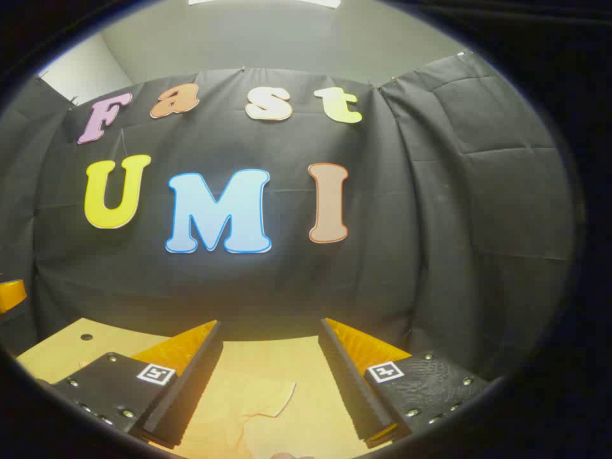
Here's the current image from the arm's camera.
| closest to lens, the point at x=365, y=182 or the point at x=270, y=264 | point at x=270, y=264 |
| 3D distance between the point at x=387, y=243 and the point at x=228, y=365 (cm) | 76.0 |
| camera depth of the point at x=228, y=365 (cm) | 46.4 |
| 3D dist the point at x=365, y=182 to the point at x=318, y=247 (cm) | 37.4 |
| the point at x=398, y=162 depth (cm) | 81.8 |
